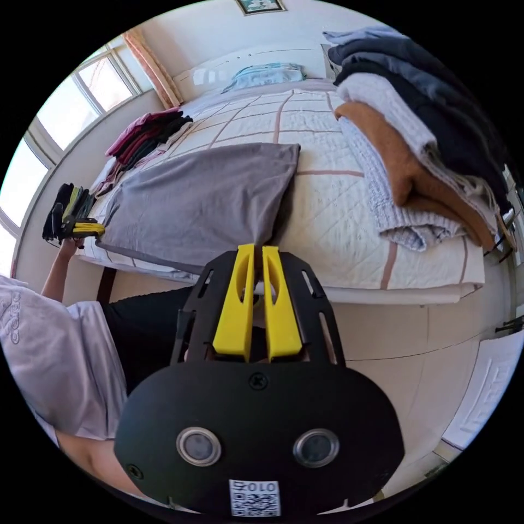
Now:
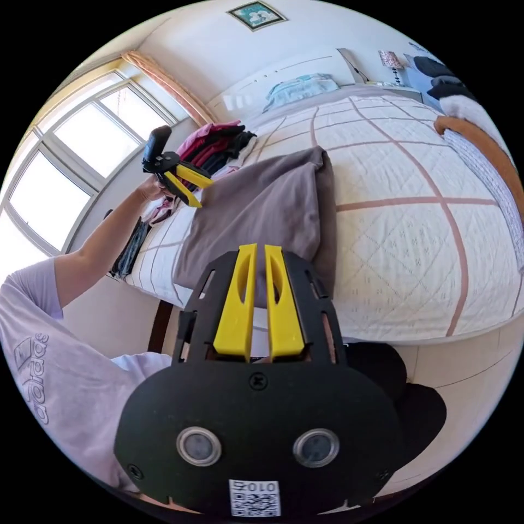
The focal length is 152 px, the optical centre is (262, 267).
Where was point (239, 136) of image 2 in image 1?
[172, 123]
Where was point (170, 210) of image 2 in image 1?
[111, 185]
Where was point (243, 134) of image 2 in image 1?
[178, 120]
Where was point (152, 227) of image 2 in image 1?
[97, 199]
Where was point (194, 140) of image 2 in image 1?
[133, 128]
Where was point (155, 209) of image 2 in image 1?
[100, 183]
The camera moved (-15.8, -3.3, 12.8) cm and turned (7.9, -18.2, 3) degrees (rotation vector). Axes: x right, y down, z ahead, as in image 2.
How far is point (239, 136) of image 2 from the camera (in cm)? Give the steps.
Same point in image 1: (172, 123)
Lens distortion: too large to triangulate
Depth by eye ≈ 42.2 cm
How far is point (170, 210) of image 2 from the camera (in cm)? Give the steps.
Same point in image 1: (111, 185)
Lens distortion: too large to triangulate
Depth by eye ≈ 59.1 cm
